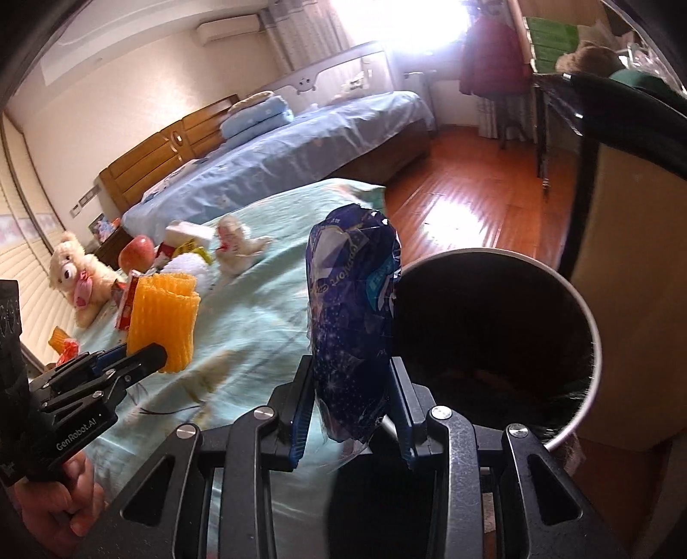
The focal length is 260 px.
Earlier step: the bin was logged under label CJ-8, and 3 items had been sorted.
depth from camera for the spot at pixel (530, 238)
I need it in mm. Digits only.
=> 867
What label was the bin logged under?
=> CJ-8
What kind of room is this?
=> It is a bedroom with a blue-covered bed and a reddish wooden floor.
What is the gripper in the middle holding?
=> It is holding a crumpled, dark blue plastic wrapper.
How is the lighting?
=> Bright, overexposed daylight at the window
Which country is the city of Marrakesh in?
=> Marrakesh is in Morocco.
